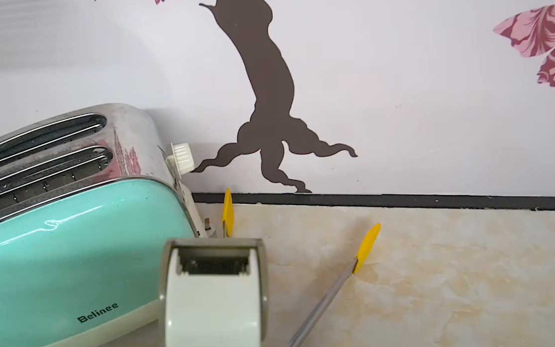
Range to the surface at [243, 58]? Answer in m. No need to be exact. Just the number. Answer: 0.43
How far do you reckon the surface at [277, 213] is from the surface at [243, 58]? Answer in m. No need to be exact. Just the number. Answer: 0.21
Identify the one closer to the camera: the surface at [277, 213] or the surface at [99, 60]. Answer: surface at [99, 60]
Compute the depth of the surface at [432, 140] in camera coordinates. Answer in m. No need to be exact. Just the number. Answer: 0.50
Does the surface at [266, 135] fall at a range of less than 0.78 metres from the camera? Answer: Yes
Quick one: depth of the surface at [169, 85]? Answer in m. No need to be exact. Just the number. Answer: 0.45
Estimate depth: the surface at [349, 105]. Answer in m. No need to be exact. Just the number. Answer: 0.47
